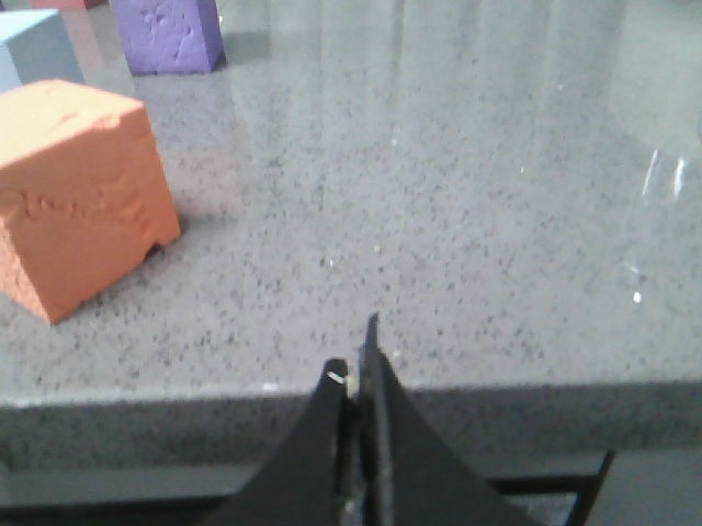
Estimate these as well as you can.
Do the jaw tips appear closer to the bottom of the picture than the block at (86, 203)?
yes
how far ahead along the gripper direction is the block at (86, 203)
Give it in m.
about 0.086 meters
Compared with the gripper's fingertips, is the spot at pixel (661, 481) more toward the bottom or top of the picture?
bottom
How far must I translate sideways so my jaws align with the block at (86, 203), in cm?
left 9.5 centimeters
